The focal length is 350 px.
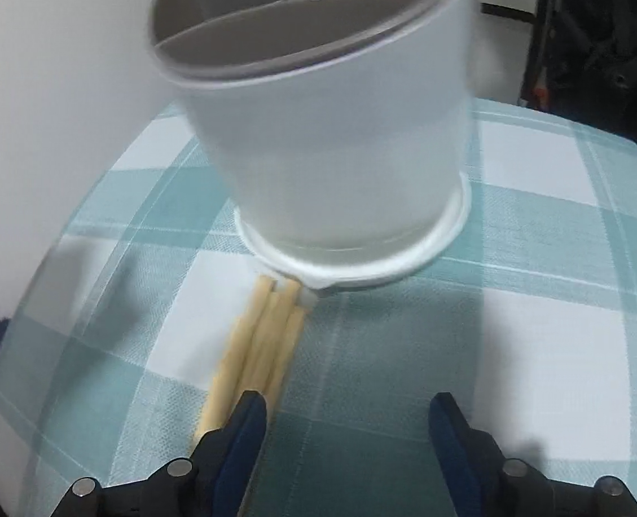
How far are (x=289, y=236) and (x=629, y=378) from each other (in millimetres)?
157

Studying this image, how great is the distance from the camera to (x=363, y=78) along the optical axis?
72 mm

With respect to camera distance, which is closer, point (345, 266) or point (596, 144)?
point (345, 266)

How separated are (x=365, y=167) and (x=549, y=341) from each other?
101 mm

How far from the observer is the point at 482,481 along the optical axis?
0.063 m

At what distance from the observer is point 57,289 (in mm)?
181

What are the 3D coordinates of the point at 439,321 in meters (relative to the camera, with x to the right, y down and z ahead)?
(0.048, 0.024, 0.130)

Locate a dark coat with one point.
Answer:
[622, 58]

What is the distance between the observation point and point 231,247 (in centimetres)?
17.1

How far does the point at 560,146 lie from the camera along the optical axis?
0.187 meters

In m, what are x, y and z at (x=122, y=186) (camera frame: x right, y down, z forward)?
(-0.147, -0.058, 0.228)

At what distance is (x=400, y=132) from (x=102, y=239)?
19.8cm

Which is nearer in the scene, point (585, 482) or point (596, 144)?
point (585, 482)

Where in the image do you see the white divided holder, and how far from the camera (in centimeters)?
[340, 143], 8.7 centimeters

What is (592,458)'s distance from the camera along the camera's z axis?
84 mm

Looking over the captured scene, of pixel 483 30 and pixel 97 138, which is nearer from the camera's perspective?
pixel 97 138

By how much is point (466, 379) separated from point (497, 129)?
174mm

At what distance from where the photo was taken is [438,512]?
8.8 centimetres

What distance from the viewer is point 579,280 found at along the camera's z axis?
5.06 inches
